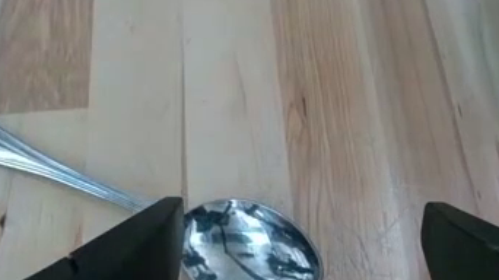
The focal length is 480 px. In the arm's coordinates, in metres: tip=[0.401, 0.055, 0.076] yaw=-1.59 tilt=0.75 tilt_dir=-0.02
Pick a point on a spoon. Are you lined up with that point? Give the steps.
Spoon: pixel (234, 245)
Where the gripper would land if it went straight down: (291, 261)
Offset right in the picture ≈ -0.021 m
Offset up in the picture ≈ 0.006 m
Picture right, in the arm's axes = (cos(yaw), sin(yaw)) = (cos(-1.59), sin(-1.59)) = (-0.019, -1.000)
Picture up, in the arm's axes = (-sin(yaw), cos(yaw)) = (1.000, -0.019)
Move = offset right × picture right + offset up × picture up = -0.021 × (-0.019, -1.000) + 0.006 × (1.000, -0.019) = (0.006, 0.021) m
Goal = tip + move = (0.401, 0.055) + (0.006, 0.021) = (0.407, 0.076) m
Length of the move = √(0.006² + 0.021²) = 0.022 m
Lined up (within 0.02 m)? 0.022 ≥ 0.02, so no
